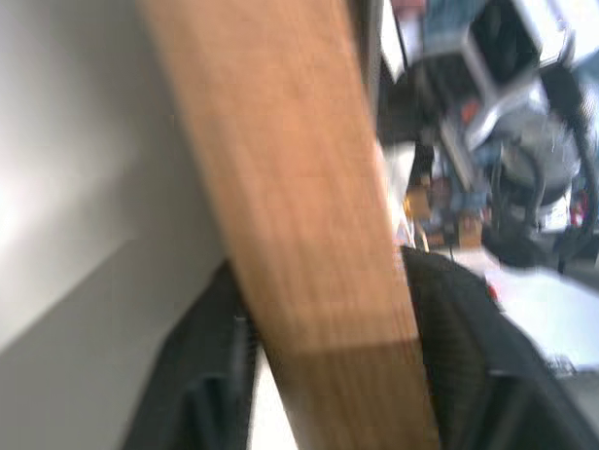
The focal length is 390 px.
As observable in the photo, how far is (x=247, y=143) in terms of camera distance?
0.063 metres

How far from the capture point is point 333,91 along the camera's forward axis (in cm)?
6.3

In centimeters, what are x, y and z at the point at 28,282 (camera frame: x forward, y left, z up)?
(7.5, 5.4, -1.1)

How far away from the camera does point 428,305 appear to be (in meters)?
0.070

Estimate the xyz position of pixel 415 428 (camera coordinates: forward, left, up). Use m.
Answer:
(0.069, -0.021, -0.037)

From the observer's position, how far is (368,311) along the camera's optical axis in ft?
0.216

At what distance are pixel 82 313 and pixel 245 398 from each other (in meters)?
0.042

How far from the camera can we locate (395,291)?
66 mm

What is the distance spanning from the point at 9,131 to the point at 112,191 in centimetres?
2.4

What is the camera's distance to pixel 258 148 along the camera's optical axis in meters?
0.064

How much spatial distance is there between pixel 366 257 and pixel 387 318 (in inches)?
0.45

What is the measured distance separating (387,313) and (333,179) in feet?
0.081

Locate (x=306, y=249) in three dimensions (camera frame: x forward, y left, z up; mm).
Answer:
(65, -1, -4)

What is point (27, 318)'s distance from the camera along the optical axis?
0.241ft

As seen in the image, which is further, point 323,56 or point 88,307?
point 88,307

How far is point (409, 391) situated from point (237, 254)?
0.039 meters

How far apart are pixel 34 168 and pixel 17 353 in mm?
37

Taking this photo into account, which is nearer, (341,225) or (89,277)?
(341,225)

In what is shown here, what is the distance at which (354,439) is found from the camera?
70mm

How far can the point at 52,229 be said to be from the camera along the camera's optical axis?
0.264ft
